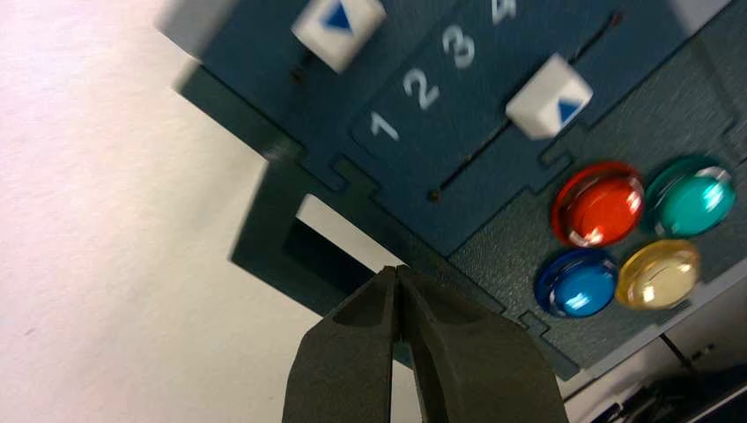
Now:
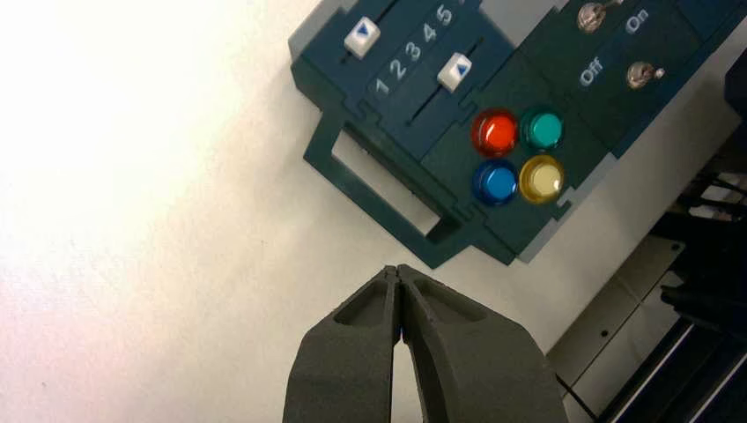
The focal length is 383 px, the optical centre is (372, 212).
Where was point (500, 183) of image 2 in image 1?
moved
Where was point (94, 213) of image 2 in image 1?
[54, 99]
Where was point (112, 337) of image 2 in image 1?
[116, 282]
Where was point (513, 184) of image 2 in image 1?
moved
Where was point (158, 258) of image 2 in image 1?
[171, 177]
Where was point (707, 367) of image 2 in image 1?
out of view
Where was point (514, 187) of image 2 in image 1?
moved
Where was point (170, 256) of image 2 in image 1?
[190, 174]
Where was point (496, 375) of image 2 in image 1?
on the gripper
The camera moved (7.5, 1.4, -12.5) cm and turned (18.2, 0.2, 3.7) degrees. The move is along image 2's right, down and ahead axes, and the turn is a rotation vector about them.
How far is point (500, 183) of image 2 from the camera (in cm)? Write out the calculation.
Match in image 1: it moved, so can't triangulate
Depth by eye ≈ 25.3 cm
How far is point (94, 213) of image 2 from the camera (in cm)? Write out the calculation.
Match in image 1: (54, 99)
Lens distortion: small
With the camera's turn undone = (54, 99) rotated by (-18.2, -0.2, -3.7) degrees = (60, 244)
Parallax in x = 60 - 94 = -34 px
Pixels from centre = 60 - 372 = -312 px
Depth = (focal length · move right - pixels from centre · move ahead) / parallax = (383 · 7.5 - (-312) · (-12.5)) / (-34) = (2872.5 - 3900) / (-34) = -1027.5 / (-34) = 30.2 cm
